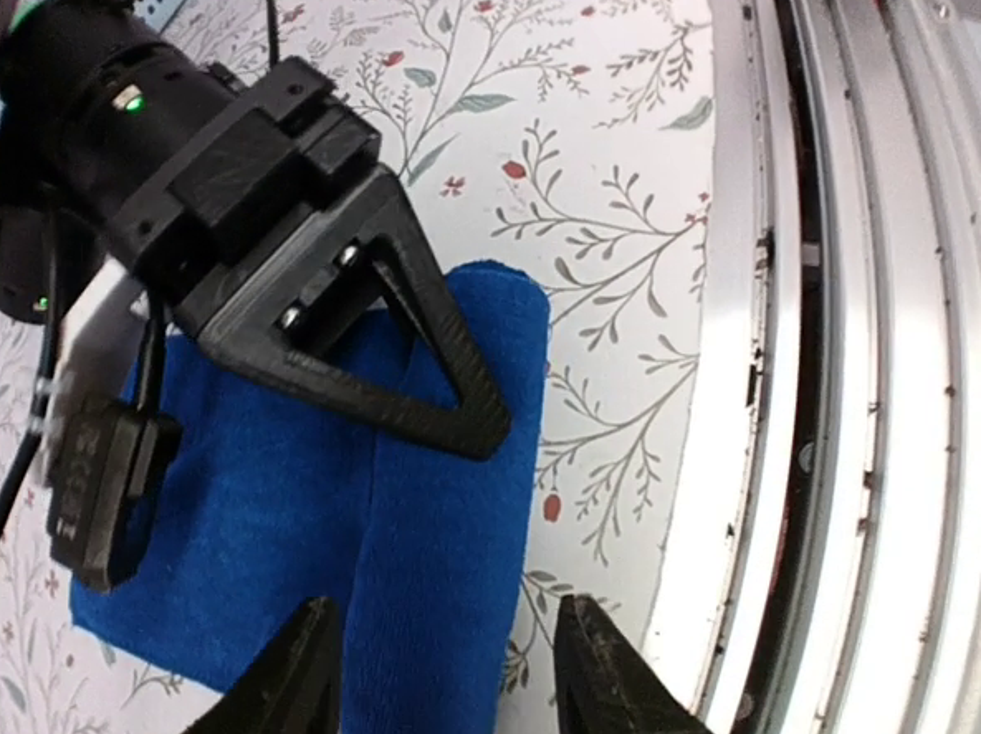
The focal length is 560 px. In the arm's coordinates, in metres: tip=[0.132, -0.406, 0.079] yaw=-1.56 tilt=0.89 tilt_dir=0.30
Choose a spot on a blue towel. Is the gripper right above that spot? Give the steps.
Blue towel: at (291, 503)
Where the gripper would land: (513, 602)
Offset right in the image ≈ -0.079 m
Offset up in the image ≈ 0.030 m
Image right, in the arm's axes = (cos(yaw), sin(yaw)) = (cos(-1.56), sin(-1.56)) = (0.011, -1.000)
Image up, in the arm's axes = (-sin(yaw), cos(yaw)) = (1.000, 0.011)
Move = offset right × image right + offset up × image up = -0.079 × (0.011, -1.000) + 0.030 × (1.000, 0.011) = (0.029, 0.079) m
New position = tip + move = (0.132, -0.406) + (0.029, 0.079) = (0.161, -0.327) m
Distance to move = √(0.029² + 0.079²) = 0.084 m
Lined up (within 0.02 m)? 0.084 ≥ 0.02, so no
